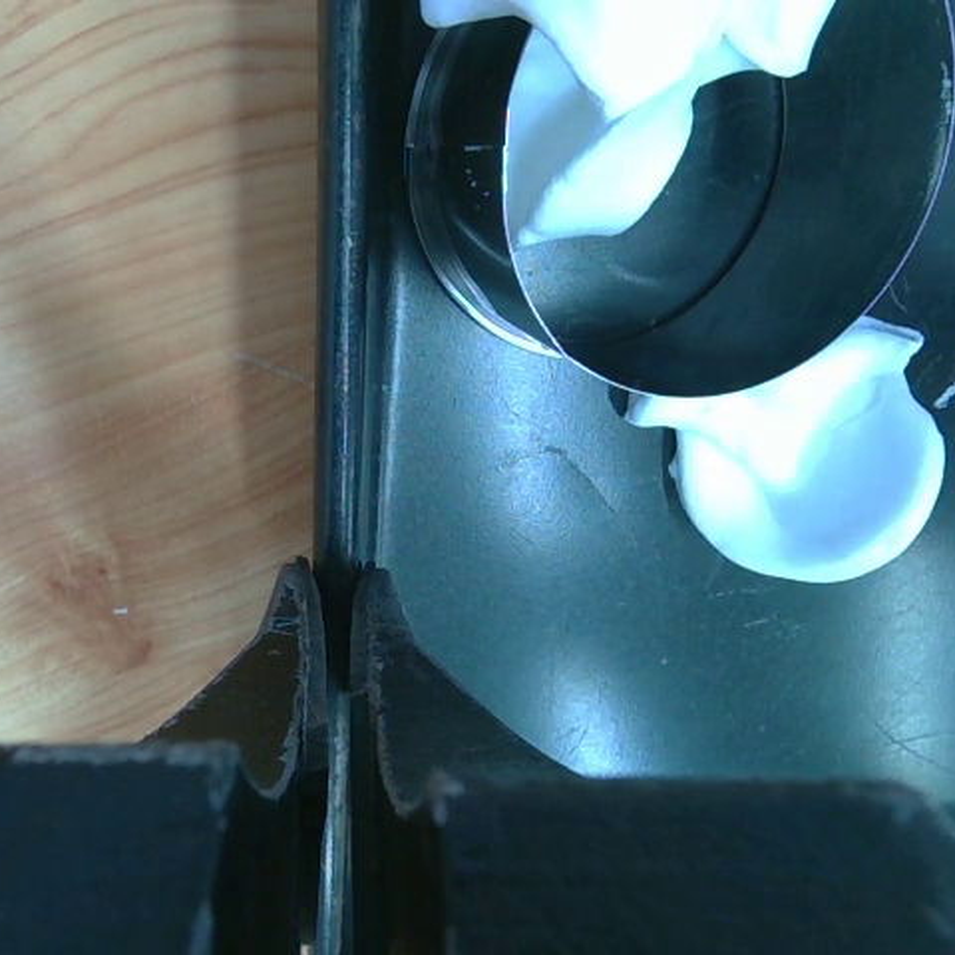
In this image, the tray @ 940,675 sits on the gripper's right.
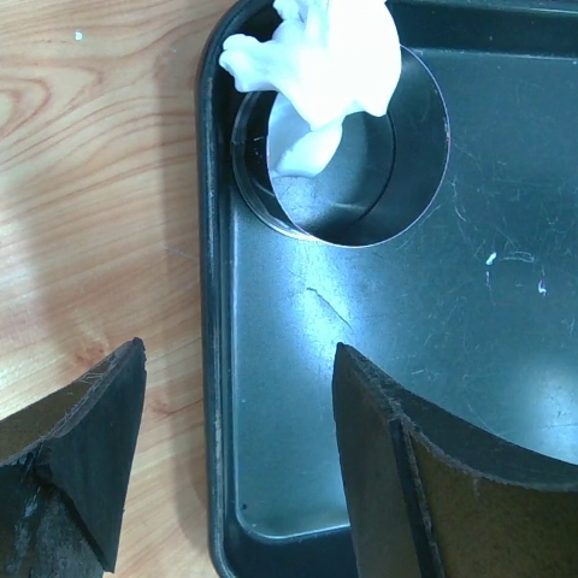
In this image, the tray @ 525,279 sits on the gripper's right.
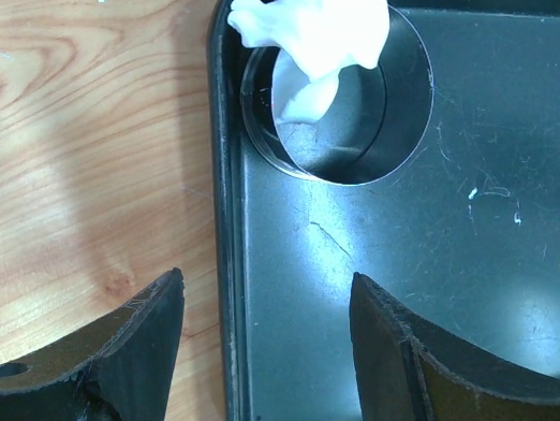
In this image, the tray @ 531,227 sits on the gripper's right.
